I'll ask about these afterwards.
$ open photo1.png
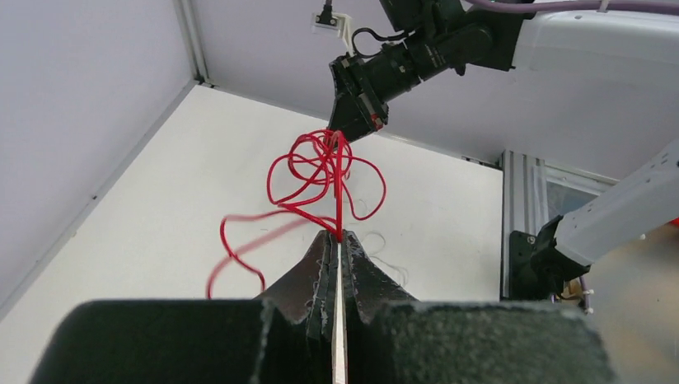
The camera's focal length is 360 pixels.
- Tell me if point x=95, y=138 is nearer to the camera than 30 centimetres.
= no
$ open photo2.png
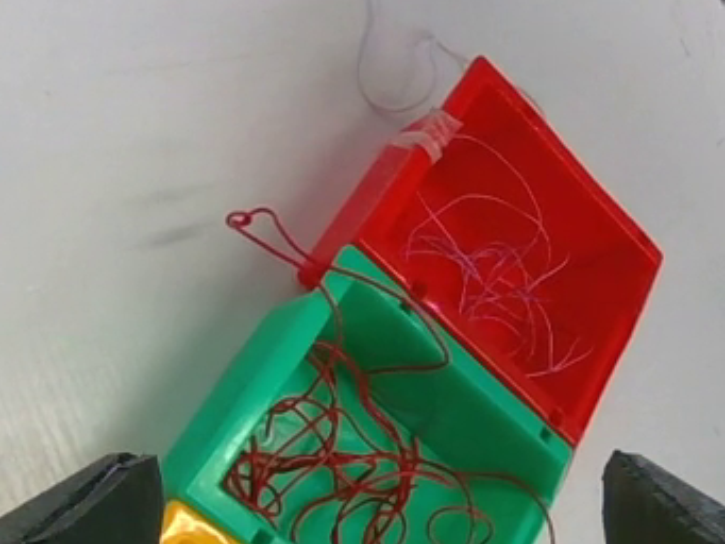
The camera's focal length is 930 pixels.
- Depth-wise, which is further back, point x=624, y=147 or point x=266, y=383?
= point x=624, y=147
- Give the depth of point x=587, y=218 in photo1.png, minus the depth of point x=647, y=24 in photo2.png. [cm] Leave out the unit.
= -17.4
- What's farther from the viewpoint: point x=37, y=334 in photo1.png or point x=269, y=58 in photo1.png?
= point x=269, y=58 in photo1.png
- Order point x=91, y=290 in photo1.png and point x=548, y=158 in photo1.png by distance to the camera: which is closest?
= point x=91, y=290 in photo1.png
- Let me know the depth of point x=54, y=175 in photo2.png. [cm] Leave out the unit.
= 39.2
